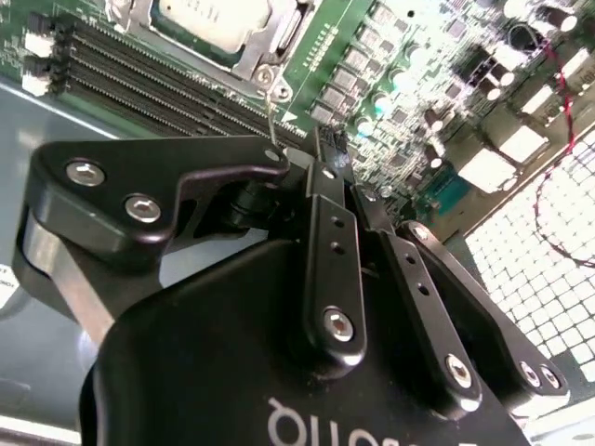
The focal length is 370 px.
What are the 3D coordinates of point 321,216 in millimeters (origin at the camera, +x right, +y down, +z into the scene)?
(7, -1, 99)

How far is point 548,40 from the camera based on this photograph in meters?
0.149

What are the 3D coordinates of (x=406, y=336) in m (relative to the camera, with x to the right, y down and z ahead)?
(0.024, 0.025, 0.080)

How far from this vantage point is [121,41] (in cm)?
17.3

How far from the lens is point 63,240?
0.073 metres

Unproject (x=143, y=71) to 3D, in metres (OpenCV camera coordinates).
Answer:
(-0.075, -0.075, 0.181)

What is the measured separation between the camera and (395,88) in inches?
7.17

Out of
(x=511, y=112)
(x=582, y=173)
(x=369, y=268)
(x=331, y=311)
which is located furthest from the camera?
(x=511, y=112)

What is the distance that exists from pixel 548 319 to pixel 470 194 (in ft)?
0.275

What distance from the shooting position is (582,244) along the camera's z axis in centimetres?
13.7

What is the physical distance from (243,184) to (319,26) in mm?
98

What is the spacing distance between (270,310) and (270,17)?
0.137 meters

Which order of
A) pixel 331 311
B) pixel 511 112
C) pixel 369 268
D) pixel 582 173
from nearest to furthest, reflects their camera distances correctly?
pixel 331 311 → pixel 369 268 → pixel 582 173 → pixel 511 112

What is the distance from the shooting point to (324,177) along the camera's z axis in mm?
124

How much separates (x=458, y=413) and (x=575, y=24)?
178 mm

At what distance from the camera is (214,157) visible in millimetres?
102

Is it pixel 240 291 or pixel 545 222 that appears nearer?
pixel 240 291

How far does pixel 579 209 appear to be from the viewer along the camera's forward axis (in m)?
0.145

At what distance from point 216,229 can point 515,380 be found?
8.8 centimetres

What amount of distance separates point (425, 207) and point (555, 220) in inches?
3.11

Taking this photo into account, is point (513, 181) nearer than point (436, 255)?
No

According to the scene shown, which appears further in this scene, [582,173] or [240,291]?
[582,173]

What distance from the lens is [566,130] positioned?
0.165 m
